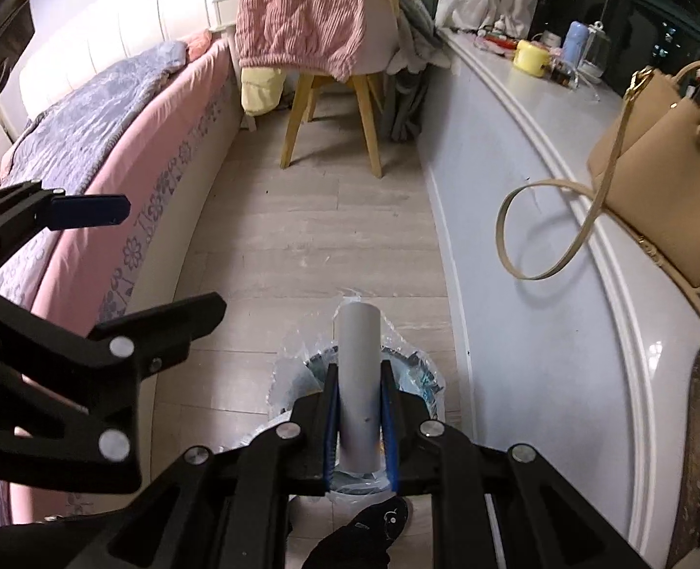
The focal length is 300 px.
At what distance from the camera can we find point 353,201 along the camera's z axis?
1.039 meters

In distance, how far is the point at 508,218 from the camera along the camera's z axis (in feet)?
1.738

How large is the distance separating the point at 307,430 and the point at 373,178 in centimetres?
112.4

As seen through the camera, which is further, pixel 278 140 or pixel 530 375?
pixel 278 140

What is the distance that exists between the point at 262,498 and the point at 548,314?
0.492m

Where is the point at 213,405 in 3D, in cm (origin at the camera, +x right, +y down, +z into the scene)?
(-37.1, 32.0, 69.7)

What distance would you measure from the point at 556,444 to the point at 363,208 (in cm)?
90.2

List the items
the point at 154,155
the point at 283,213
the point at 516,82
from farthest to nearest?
the point at 283,213, the point at 154,155, the point at 516,82

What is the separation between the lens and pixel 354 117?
1.331m

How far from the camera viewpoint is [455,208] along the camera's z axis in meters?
0.839

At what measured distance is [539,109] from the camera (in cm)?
38.1

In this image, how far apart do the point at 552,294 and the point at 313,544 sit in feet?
2.519

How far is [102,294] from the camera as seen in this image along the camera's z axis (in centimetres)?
47.1

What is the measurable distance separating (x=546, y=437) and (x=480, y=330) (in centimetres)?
34.3

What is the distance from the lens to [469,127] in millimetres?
663

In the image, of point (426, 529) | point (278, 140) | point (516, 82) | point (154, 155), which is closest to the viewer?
point (516, 82)

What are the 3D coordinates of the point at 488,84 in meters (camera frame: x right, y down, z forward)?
(0.290, -0.435, 0.480)

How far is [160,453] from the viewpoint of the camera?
0.615m

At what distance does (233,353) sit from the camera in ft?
2.529

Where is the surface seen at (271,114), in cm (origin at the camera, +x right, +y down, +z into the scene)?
(-41.7, -90.9, 136.1)

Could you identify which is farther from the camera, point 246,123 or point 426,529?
point 246,123

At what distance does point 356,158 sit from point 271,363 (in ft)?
2.834

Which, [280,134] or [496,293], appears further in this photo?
[280,134]
